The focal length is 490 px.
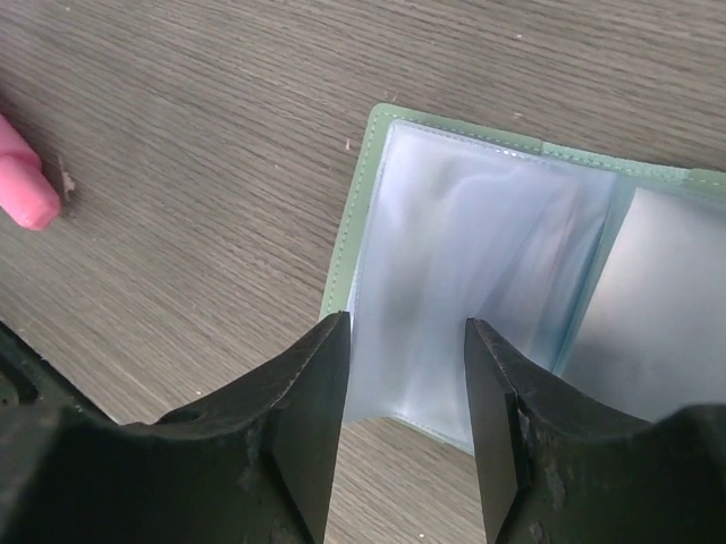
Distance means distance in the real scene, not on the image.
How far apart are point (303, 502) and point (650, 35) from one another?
0.472 feet

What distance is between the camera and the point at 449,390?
0.520ft

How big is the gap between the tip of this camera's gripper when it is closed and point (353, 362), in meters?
0.031

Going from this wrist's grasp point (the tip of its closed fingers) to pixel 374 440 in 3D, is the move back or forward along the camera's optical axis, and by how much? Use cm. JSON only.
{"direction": "forward", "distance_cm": 3.3}

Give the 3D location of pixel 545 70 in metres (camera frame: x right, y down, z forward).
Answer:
(0.054, -0.060, 0.141)

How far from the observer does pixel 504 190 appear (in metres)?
0.142

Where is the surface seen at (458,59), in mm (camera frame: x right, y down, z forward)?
(31, -68, 154)

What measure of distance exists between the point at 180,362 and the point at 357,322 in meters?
0.103

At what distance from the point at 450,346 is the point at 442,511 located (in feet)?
0.206

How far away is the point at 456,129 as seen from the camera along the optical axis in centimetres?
15.5

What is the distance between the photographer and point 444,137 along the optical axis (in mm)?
155

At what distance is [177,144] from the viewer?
22.0cm

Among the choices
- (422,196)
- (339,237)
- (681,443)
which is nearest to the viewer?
(681,443)

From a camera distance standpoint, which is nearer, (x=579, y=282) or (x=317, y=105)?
(x=579, y=282)

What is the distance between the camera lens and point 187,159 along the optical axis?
0.715 feet

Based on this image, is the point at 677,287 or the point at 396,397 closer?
the point at 677,287

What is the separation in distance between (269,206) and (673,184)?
0.141 m

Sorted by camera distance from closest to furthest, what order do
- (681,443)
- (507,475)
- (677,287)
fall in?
(681,443) → (507,475) → (677,287)

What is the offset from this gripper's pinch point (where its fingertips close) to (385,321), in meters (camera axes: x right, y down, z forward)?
(-0.004, -0.001, 0.017)

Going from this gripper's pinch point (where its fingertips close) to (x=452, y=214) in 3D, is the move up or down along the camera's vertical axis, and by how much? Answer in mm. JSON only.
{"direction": "up", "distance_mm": 35}

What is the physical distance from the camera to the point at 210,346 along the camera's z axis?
0.725ft

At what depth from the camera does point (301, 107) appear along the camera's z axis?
0.186 m

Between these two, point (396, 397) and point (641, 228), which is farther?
point (396, 397)

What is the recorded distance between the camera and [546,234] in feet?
0.450

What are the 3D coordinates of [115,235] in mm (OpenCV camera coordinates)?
(-118, -18, 247)

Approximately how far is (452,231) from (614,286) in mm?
50
